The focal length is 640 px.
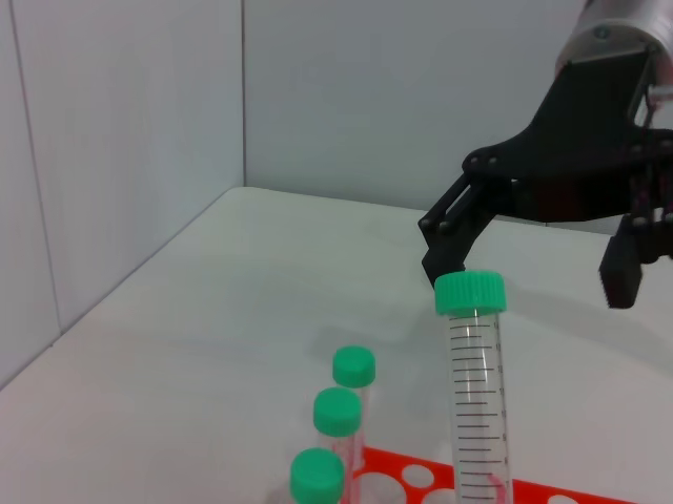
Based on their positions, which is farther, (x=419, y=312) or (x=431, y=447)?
(x=419, y=312)

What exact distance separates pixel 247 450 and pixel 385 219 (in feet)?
1.329

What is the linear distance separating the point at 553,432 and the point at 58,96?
1.385 feet

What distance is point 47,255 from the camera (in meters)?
0.482

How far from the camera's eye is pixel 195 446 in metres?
0.415

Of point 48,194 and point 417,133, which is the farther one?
point 417,133

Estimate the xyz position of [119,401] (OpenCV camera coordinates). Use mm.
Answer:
(-146, 103, 450)

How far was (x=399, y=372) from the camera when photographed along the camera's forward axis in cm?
49.9

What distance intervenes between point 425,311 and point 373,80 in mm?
313

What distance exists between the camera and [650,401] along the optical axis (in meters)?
0.488

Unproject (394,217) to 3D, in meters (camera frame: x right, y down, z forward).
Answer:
(0.079, -0.044, 0.772)

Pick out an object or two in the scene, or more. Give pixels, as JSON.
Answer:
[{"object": "tube", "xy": [474, 395]}]

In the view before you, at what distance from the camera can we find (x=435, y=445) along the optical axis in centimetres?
43.0

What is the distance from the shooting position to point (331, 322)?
21.88 inches

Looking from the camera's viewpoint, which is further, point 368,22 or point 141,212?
point 368,22

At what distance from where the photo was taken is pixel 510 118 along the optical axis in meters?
0.743

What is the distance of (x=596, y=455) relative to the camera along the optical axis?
43.3 cm

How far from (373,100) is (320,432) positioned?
1.826ft
